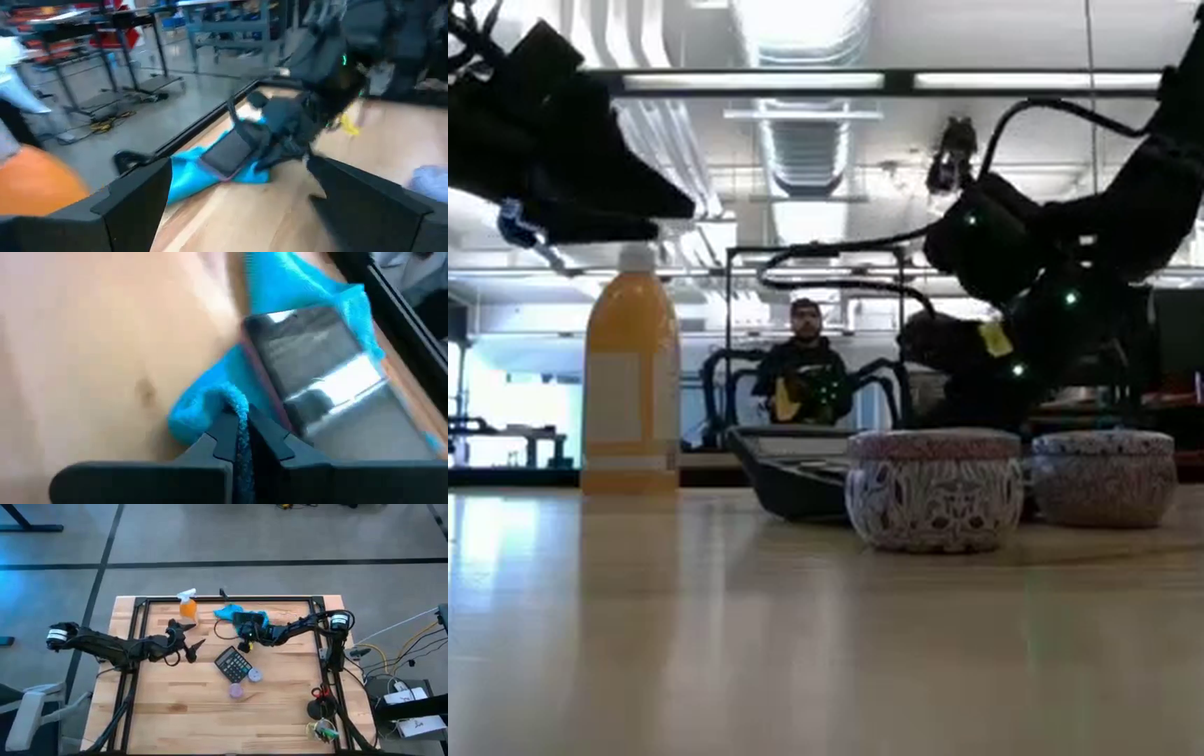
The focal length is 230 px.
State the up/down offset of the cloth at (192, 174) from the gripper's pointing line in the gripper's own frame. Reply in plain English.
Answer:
Target offset 5.5 inches down.
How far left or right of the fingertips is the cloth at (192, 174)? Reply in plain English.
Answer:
2.5 inches left or so.
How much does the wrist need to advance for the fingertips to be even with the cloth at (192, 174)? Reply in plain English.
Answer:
Roughly 8.8 inches.
